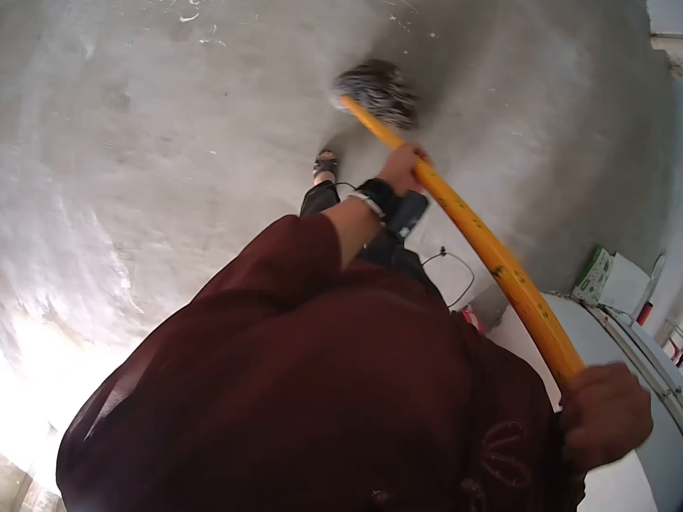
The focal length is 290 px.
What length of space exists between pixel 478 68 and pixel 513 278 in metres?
1.247

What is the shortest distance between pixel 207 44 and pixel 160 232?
0.932 metres

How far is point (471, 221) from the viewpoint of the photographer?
30.1cm

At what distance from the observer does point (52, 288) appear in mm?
1398

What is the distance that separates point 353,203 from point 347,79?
0.810 metres

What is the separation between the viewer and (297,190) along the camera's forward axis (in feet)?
3.962

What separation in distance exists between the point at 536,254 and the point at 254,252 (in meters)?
1.650

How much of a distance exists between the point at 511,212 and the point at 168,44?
180.1 cm

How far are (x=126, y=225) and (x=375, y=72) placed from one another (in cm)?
139.5

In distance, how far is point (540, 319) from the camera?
0.199 metres

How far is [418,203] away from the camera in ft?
1.219

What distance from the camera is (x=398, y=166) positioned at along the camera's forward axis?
1.354 ft

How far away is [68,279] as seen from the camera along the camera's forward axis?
4.465ft

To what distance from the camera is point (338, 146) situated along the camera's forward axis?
1194 mm

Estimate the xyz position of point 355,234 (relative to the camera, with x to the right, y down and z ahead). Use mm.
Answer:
(17, -26, 364)

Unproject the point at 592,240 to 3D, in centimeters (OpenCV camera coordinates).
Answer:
(165.9, -6.6, 139.1)

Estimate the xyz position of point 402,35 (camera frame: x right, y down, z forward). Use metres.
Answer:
(0.275, -0.909, 0.944)

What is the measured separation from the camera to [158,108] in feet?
3.259
